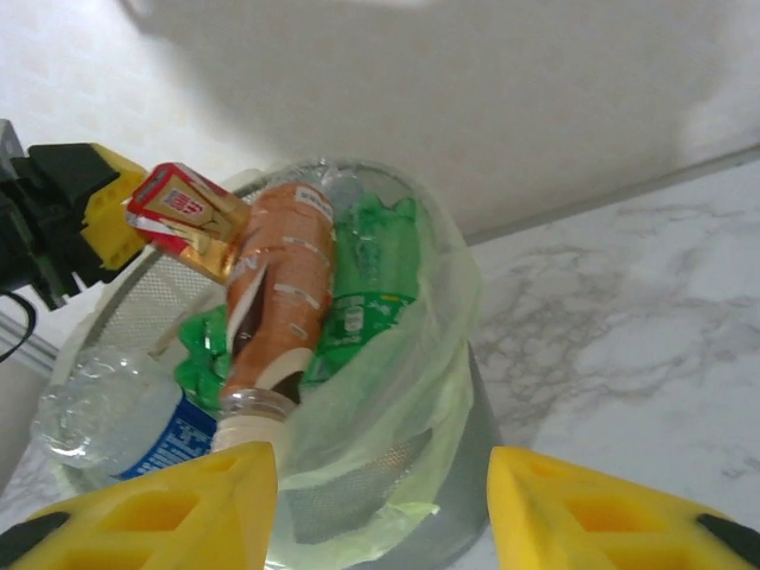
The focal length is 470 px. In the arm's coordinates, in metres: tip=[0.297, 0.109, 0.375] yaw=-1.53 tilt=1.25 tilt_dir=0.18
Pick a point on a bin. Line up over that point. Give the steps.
Bin: at (457, 392)
Where the gripper would land: below the picture
Gap right in the picture ≈ -0.012 m
Gap up in the picture ≈ 0.099 m
Picture right, in the arm's axes = (cos(yaw), sin(yaw)) = (cos(-1.53), sin(-1.53)) = (0.041, -0.999)
Picture up, in the arm's axes = (-sin(yaw), cos(yaw)) = (0.999, 0.041)
Move = gap right × picture right + gap up × picture up = -0.012 × (0.041, -0.999) + 0.099 × (0.999, 0.041) = (0.098, 0.016) m
New position = tip + move = (0.297, 0.109) + (0.098, 0.016) = (0.395, 0.125) m
Length of the move = √(0.098² + 0.016²) = 0.099 m
Lined up to begin with (within 0.02 m)? 0.099 ≥ 0.02, so no
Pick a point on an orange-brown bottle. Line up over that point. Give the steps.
Orange-brown bottle: at (279, 297)
Where the gripper would land: below the picture
Gap right in the picture ≈ -0.075 m
Gap up in the picture ≈ 0.119 m
Picture right, in the arm's axes = (cos(yaw), sin(yaw)) = (cos(-1.53), sin(-1.53)) = (0.041, -0.999)
Picture up, in the arm's axes = (-sin(yaw), cos(yaw)) = (0.999, 0.041)
Move = gap right × picture right + gap up × picture up = -0.075 × (0.041, -0.999) + 0.119 × (0.999, 0.041) = (0.116, 0.080) m
New position = tip + move = (0.297, 0.109) + (0.116, 0.080) = (0.413, 0.189) m
Length of the move = √(0.116² + 0.080²) = 0.141 m
Lined up to begin with (within 0.02 m)? 0.141 ≥ 0.02, so no
